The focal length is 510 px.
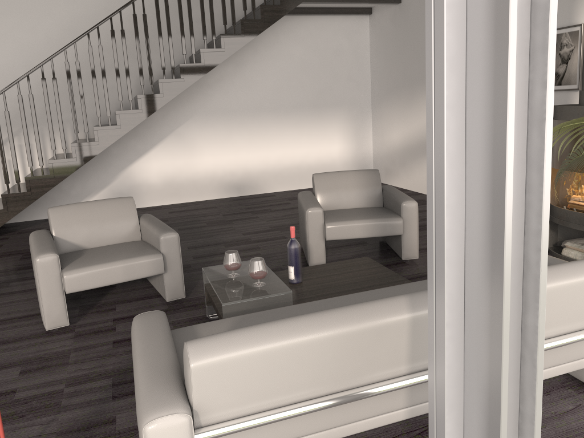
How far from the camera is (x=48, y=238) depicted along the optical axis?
358cm

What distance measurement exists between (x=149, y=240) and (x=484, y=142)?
318 cm

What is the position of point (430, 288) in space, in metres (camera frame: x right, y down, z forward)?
(0.34, 0.22, 1.25)

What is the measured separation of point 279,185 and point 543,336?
6.99m

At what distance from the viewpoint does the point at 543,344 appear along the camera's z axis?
115 cm

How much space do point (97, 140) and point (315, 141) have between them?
341 centimetres

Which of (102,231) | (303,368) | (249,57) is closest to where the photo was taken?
(303,368)

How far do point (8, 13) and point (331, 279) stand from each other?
5.83m

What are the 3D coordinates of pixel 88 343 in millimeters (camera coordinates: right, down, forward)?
(-1264, 890, 3133)

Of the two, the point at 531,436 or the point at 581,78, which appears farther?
the point at 581,78

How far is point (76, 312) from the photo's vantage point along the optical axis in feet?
11.9

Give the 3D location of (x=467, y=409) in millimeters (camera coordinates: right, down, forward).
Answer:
(437, 521, 1256)

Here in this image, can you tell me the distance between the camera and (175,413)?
1.45m

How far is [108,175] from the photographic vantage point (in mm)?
7205

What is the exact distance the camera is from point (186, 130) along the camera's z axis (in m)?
7.46

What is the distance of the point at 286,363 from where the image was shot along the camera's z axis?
156 cm

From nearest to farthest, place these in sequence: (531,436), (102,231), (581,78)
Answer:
(531,436)
(102,231)
(581,78)

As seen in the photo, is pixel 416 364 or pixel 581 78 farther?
pixel 581 78

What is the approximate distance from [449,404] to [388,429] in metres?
1.02

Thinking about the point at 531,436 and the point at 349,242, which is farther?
the point at 349,242

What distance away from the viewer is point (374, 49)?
8.07 meters

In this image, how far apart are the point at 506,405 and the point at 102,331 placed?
2774 millimetres

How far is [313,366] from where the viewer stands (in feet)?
5.29
